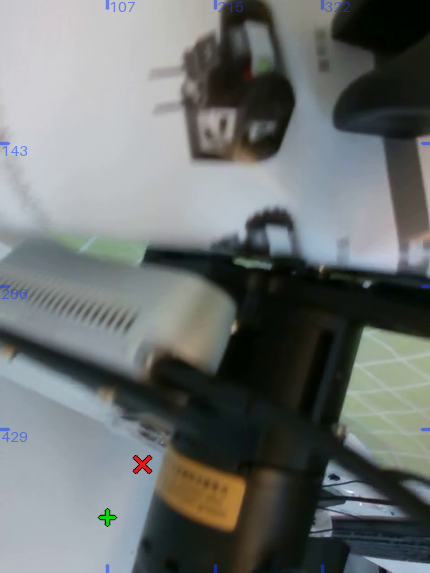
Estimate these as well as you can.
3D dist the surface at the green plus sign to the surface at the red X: 102 millimetres
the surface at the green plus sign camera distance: 902 millimetres
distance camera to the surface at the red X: 962 millimetres
